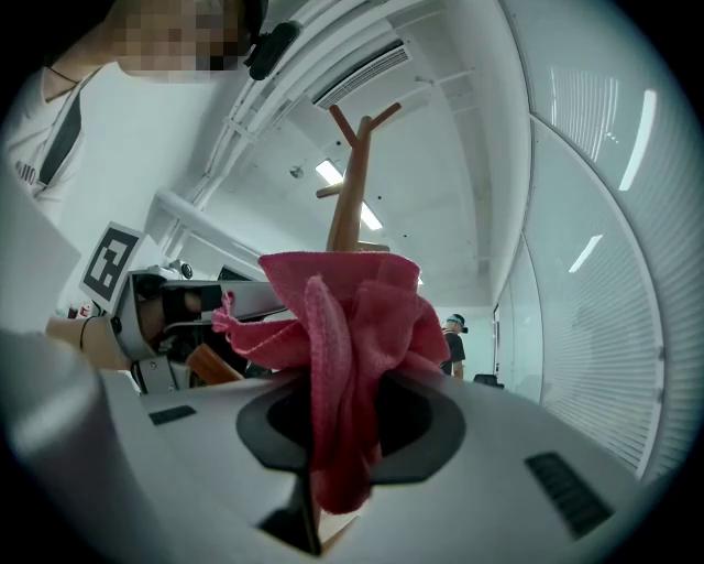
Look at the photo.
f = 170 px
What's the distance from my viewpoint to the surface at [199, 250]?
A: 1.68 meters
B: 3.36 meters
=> A
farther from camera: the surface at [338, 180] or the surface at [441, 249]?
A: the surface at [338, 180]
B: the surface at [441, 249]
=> B
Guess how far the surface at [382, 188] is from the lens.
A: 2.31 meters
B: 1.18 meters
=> A
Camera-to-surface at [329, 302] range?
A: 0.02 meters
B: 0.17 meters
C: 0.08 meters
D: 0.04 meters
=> C
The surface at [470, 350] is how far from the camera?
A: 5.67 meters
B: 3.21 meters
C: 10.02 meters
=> B
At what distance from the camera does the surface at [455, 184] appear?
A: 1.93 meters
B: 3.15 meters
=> A
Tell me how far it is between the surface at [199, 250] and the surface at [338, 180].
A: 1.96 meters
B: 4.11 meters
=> A
